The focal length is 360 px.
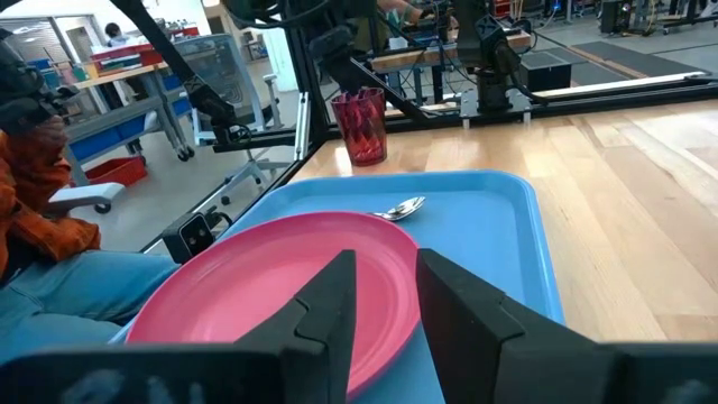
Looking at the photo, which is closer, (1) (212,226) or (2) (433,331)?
(2) (433,331)

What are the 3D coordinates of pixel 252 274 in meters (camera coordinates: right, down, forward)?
(-0.106, 0.072, 0.359)

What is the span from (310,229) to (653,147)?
0.47m

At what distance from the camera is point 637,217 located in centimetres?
35.2

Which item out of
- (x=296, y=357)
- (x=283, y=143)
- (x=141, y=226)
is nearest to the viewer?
(x=296, y=357)

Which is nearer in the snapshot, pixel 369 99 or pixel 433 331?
pixel 433 331

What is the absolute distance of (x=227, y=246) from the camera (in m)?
0.38

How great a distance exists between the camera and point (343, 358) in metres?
0.07

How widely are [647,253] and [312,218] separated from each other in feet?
1.04

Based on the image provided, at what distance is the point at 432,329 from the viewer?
0.293 ft

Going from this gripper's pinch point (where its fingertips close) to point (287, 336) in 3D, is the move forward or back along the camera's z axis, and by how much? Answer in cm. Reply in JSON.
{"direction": "back", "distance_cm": 5.2}

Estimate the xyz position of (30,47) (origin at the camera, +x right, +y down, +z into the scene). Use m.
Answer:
(-2.935, -1.387, 3.180)

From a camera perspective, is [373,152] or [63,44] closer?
[373,152]

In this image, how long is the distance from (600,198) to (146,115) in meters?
4.25

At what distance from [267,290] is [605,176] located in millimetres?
414

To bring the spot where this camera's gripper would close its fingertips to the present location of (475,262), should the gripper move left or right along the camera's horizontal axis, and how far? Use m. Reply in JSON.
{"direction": "right", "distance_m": 0.099}

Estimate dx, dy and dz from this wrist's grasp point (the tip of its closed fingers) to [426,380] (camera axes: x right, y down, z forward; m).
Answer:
(0.035, 0.101, 0.130)

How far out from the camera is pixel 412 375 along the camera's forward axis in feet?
0.81

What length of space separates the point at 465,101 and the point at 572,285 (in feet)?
1.76

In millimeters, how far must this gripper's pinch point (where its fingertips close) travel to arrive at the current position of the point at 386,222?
247

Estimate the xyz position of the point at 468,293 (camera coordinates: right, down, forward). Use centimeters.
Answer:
(2.3, 1.9, 7.4)

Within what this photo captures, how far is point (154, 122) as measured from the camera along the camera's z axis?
3751 millimetres

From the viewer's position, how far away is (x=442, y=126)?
719 mm

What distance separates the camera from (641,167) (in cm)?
43.5

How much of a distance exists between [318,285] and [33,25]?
4.60 meters

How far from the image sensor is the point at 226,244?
0.38m

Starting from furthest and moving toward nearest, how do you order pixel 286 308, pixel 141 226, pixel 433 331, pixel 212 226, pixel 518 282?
pixel 141 226 > pixel 212 226 > pixel 518 282 > pixel 433 331 > pixel 286 308
